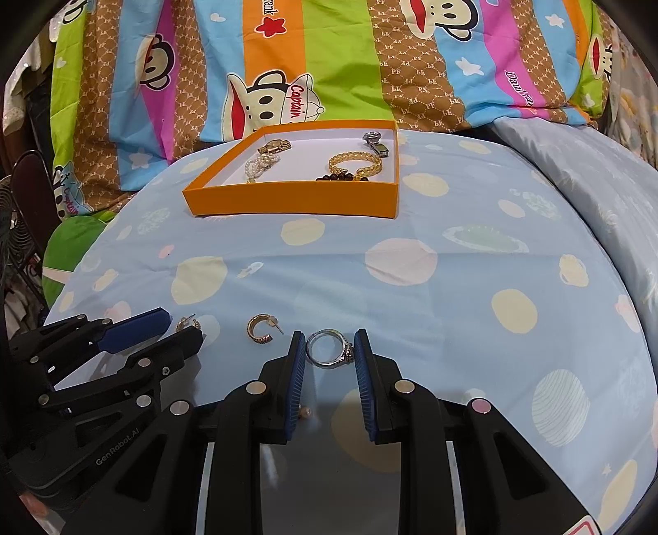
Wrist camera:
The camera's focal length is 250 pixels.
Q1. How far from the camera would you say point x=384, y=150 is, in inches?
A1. ~10.8 inches

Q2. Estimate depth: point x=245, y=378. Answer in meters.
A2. ~0.125 meters

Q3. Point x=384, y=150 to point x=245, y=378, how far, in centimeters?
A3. ~27.8 centimeters

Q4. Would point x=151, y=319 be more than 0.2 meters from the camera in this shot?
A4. No

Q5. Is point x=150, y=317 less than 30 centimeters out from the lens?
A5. Yes

